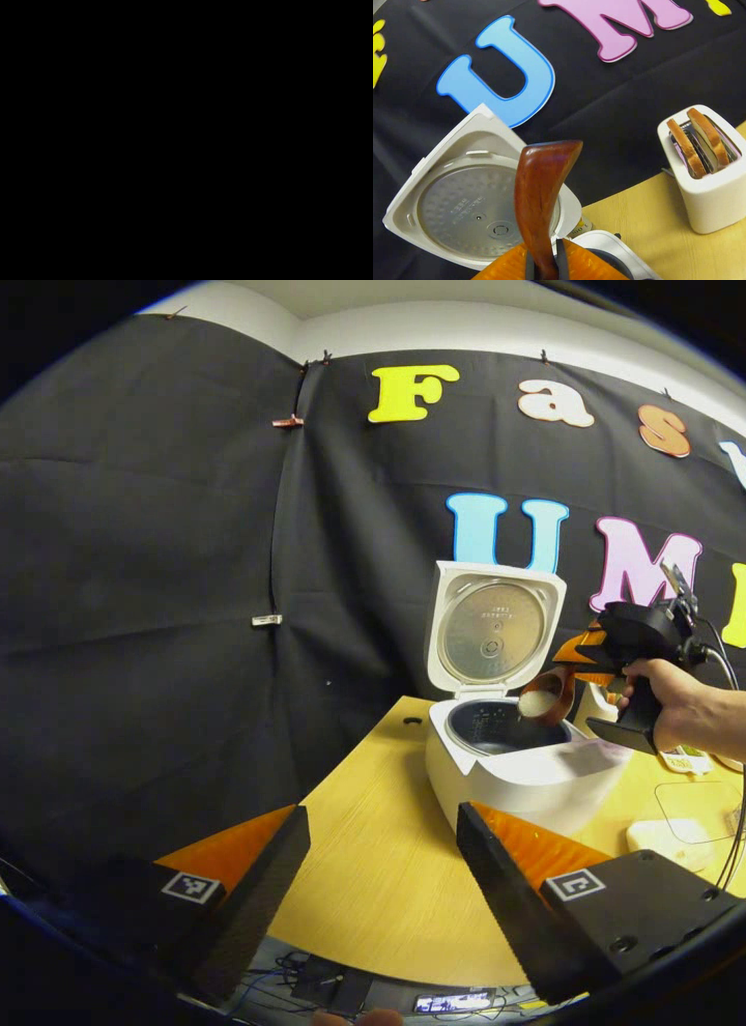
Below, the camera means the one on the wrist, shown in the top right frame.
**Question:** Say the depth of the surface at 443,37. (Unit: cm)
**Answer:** about 41.3 cm

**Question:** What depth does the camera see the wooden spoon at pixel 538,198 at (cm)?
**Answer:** about 8.6 cm

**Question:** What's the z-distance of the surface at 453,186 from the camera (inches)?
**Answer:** about 7.5 in

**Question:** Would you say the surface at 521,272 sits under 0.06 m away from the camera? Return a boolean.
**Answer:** false

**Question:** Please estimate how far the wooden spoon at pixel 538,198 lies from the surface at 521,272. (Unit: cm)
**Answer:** about 5.2 cm

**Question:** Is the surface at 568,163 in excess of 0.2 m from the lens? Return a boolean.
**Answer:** false

